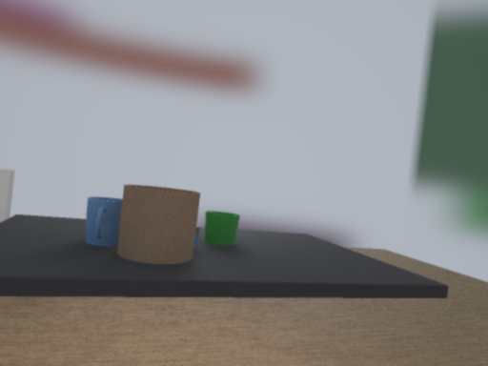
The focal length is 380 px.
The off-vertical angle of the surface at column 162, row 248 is 1 deg.
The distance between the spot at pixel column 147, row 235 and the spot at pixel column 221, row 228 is 30.2cm.
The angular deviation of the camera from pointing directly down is 89 deg.
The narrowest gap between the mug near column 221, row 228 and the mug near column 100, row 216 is 21.4cm.
